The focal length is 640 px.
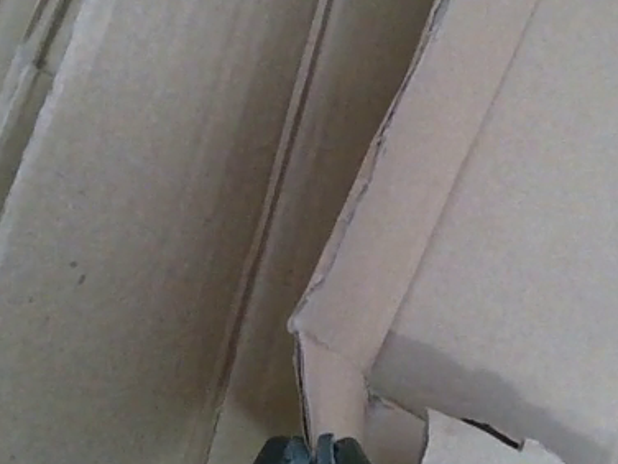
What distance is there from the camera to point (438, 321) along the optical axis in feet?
0.49

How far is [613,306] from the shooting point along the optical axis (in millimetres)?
183

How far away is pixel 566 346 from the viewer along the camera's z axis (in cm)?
17.3

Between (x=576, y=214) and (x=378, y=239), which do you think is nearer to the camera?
(x=378, y=239)

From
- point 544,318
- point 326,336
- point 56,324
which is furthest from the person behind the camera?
point 544,318

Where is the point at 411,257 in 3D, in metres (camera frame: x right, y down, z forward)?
(0.023, 0.006, 0.143)

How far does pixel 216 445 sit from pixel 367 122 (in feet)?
0.25

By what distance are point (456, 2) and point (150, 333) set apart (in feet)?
0.31

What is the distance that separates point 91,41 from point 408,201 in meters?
0.07

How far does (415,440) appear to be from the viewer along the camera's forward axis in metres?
0.14

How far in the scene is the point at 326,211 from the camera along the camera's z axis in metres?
0.14

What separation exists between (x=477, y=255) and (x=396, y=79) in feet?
0.15

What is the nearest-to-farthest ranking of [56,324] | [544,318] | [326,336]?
[56,324] → [326,336] → [544,318]

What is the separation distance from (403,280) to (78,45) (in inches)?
3.24

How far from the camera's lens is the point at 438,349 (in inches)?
5.83

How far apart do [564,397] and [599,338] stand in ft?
0.07

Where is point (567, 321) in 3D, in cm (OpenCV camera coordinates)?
(7.0, 2.4, 17.3)

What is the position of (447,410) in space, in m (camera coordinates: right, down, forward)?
(0.032, 0.042, 0.149)

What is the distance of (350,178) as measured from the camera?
141mm

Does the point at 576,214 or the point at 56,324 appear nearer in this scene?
the point at 56,324

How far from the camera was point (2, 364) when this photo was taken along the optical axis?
9.0 centimetres

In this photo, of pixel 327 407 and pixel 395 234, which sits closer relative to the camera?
pixel 327 407

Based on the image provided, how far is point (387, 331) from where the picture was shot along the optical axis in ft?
0.46
